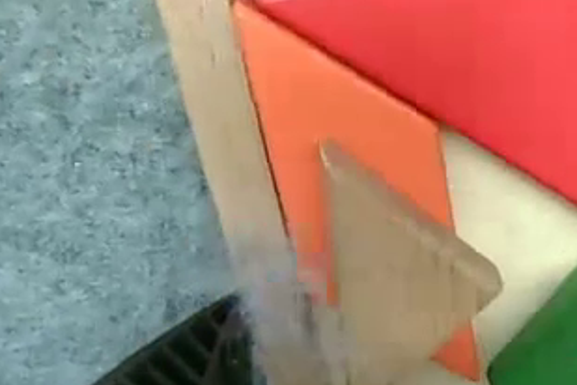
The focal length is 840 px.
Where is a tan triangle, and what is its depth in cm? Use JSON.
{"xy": [411, 281], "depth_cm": 12.5}
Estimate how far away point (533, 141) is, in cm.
12.4
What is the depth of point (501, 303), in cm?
14.0
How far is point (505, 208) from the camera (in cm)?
13.2
